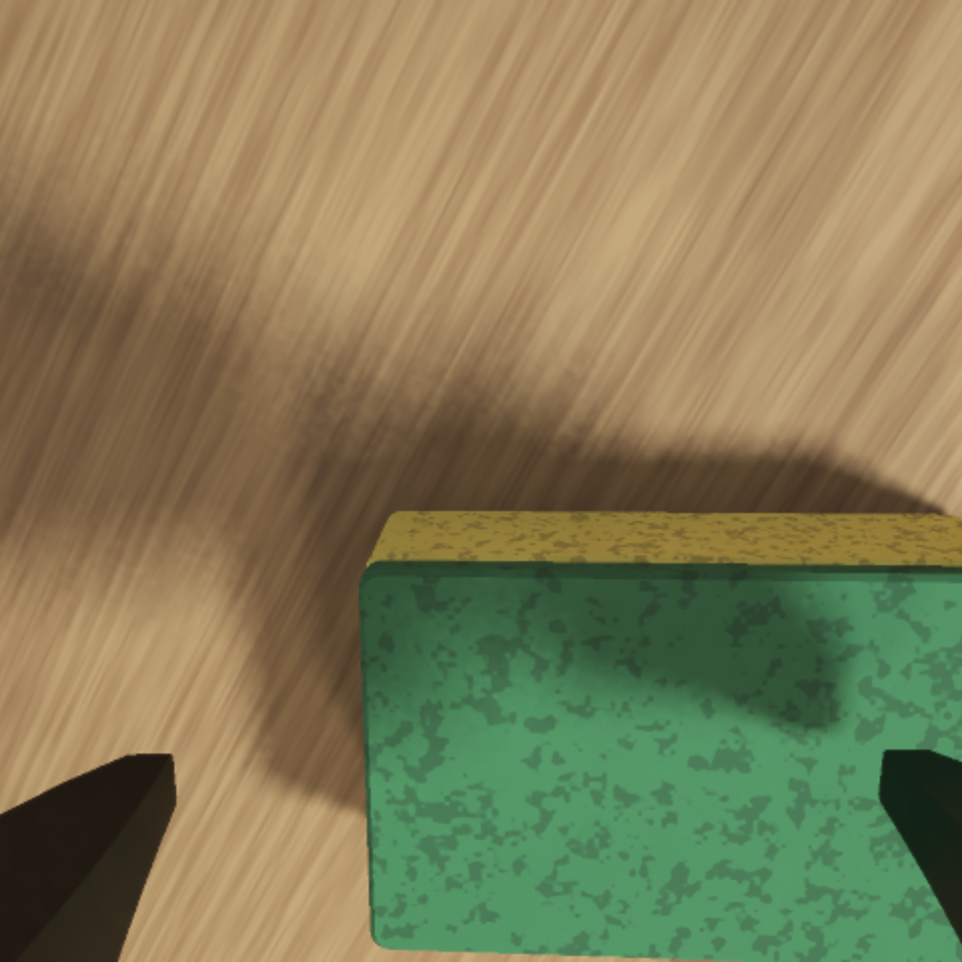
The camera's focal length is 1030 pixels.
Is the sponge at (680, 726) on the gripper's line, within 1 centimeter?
No

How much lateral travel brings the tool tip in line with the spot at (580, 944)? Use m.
To be in line with the spot at (580, 944), the fingertips should slide 0.010 meters right.

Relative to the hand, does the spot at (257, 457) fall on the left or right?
Measured against the claw, the spot at (257, 457) lies left.

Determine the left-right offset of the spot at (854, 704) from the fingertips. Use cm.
The side-to-side move that centers the gripper on the spot at (854, 704) is 5.1 centimeters right.

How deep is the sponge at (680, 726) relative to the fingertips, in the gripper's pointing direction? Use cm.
The sponge at (680, 726) lies ahead of the gripper tips, along the gripper axis, by 1.4 centimeters.

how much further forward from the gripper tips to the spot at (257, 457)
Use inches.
Projected onto the approach axis, the distance from the fingertips to the spot at (257, 457) comes to 2.2 inches.

